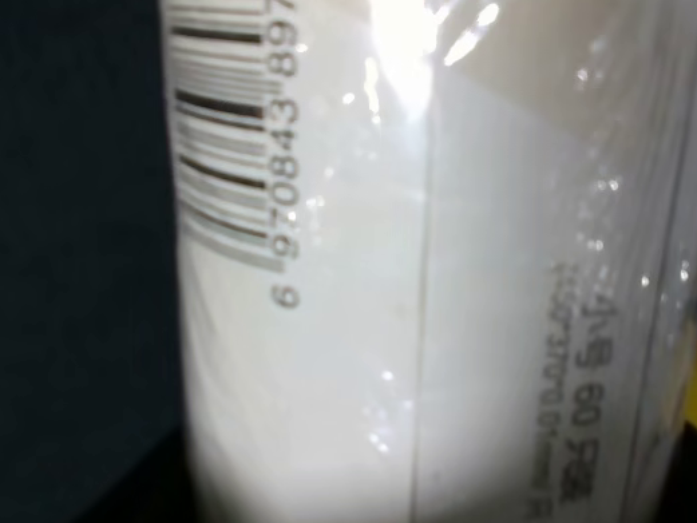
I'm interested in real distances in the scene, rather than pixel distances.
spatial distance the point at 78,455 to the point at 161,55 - 98 mm
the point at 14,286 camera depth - 194 mm
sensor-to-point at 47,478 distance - 203 mm
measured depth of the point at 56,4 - 184 mm
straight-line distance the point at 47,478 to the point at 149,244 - 63 mm
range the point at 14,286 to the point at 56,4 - 65 mm
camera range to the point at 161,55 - 188 mm
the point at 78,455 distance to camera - 202 mm
